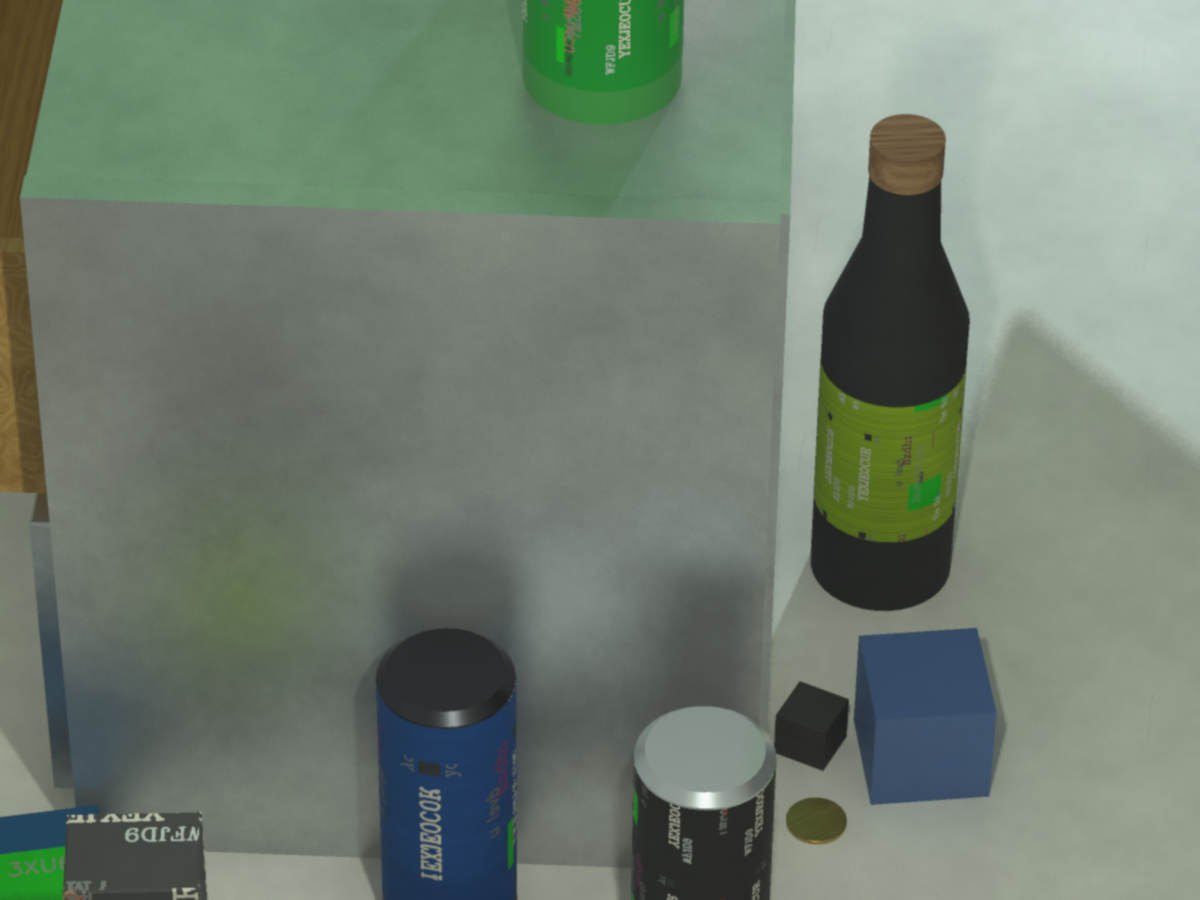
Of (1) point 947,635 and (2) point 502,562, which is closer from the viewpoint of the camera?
(2) point 502,562

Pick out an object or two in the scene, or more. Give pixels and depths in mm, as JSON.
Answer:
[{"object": "cube", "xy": [924, 716], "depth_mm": 1954}, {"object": "coin", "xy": [816, 820], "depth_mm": 1975}]

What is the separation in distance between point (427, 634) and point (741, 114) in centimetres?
24.0

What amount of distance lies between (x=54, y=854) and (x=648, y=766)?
25.9cm

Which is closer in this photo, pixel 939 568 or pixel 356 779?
pixel 356 779

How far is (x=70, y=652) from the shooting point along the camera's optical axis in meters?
1.89

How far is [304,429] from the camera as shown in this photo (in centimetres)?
180.8

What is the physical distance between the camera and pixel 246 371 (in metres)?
1.79

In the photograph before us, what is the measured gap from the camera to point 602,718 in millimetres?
1902

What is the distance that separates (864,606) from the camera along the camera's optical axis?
2.07 m

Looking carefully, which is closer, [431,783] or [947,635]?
[431,783]

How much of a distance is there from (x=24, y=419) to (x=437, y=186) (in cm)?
20.0

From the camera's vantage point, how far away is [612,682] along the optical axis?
6.195ft

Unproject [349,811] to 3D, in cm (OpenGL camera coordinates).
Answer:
(-9.9, -14.3, -194.3)

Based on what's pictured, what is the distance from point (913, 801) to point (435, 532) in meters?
0.26

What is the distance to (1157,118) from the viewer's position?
2.32m

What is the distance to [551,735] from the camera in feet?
6.26

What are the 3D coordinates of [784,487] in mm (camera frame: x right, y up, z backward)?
(80, -16, -2126)
